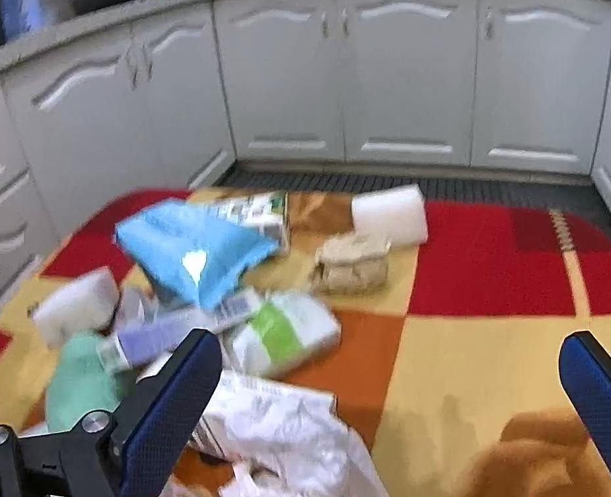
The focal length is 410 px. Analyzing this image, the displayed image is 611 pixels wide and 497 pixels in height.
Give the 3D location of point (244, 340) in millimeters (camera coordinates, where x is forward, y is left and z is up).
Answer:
(250, 39, -57)

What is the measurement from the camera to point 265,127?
1.525m

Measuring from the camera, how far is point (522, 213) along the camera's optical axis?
35.5cm

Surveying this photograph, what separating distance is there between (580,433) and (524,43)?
1253mm

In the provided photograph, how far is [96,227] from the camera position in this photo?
1.479ft

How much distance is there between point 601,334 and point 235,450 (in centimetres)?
25.0

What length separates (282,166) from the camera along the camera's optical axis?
5.251 ft

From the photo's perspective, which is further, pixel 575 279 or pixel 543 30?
pixel 543 30

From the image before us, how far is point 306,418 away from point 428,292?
0.159 meters

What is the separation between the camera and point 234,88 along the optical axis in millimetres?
1457

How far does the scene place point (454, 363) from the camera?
0.794 ft

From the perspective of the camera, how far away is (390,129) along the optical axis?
138.0 centimetres

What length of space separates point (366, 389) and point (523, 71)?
1.255 meters

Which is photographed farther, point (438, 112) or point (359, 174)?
point (359, 174)

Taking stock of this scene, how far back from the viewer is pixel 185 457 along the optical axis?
8.54 inches

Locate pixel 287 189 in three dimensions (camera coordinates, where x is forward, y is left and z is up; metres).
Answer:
(1.497, 0.070, 0.215)

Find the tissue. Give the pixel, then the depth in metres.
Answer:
[307,485], 0.163 metres

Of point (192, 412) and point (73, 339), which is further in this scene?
point (73, 339)
